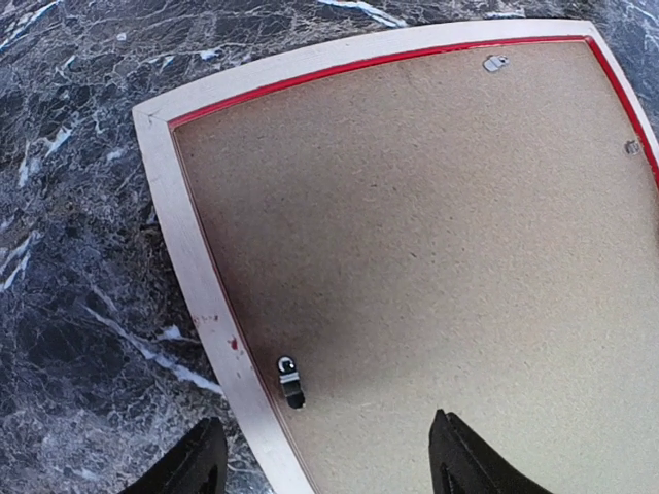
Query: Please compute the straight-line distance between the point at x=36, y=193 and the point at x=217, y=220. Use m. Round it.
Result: 0.11
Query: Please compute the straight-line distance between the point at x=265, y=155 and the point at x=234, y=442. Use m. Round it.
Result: 0.13
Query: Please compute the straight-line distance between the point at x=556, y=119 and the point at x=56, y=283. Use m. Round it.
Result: 0.29
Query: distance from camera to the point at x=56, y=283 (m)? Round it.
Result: 0.14
